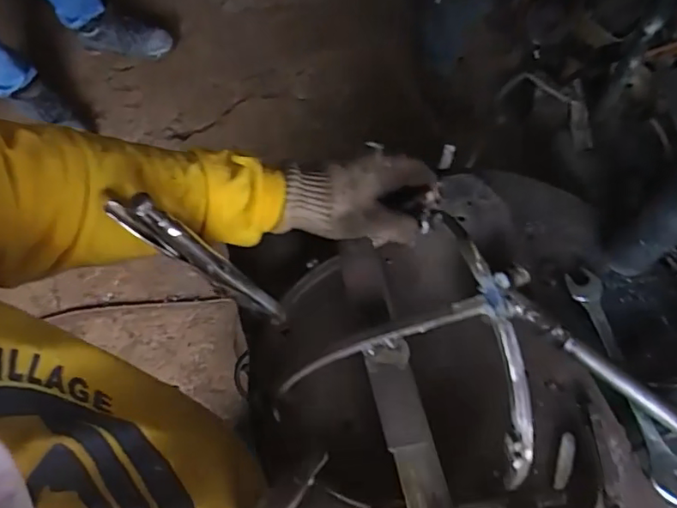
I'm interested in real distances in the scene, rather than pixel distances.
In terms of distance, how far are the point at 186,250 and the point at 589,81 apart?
1.487m

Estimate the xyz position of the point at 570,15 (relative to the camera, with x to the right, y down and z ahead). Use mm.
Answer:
(677, -696, 1544)

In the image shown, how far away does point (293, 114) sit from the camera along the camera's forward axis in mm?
1718

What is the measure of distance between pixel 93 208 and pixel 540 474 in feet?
1.289

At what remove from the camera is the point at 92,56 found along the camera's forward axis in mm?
1723

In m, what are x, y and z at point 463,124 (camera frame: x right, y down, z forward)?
(0.385, -0.396, 1.640)

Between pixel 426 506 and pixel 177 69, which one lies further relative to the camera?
pixel 177 69

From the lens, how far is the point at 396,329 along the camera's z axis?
1.215 ft

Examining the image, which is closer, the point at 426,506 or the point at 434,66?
the point at 426,506

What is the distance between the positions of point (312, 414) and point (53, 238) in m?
0.240

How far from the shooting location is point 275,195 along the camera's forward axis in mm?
430

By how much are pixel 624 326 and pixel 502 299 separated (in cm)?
23.0

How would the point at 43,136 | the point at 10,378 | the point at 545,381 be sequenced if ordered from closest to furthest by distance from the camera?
the point at 10,378 → the point at 43,136 → the point at 545,381

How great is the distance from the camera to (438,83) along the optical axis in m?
1.619

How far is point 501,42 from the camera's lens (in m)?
1.532

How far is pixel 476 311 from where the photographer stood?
0.372 meters

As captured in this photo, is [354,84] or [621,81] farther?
[354,84]

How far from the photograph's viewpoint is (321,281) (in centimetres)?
50.8

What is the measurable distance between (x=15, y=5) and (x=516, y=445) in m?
1.962

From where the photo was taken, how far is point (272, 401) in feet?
1.465

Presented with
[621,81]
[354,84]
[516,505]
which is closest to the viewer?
[516,505]

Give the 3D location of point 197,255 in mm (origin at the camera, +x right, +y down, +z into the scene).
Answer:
(-94, 1, 370)

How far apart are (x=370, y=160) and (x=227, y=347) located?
96.6 cm
